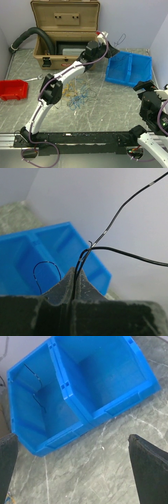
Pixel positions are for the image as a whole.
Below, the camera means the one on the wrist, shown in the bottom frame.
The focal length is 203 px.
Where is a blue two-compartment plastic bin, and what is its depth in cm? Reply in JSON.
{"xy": [121, 402], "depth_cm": 39.2}
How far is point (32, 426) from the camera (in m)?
0.492
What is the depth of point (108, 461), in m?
0.414
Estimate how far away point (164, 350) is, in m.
0.449
